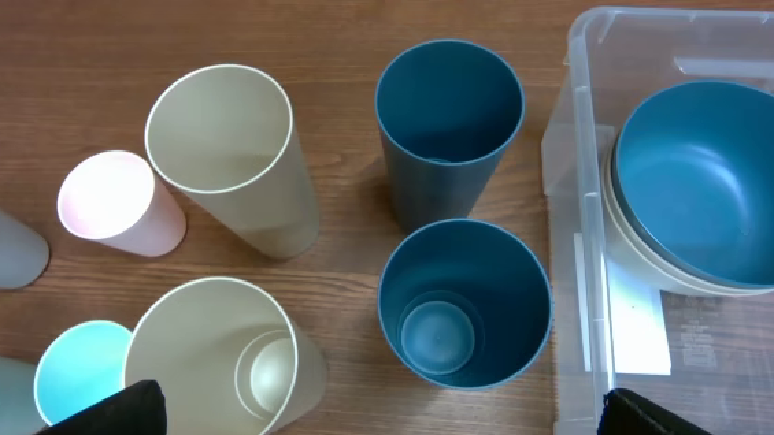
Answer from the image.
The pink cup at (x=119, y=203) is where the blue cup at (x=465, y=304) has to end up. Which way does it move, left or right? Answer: left
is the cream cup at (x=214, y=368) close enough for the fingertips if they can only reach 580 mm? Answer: yes
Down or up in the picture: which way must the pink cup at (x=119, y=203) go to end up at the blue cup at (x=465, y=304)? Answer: down
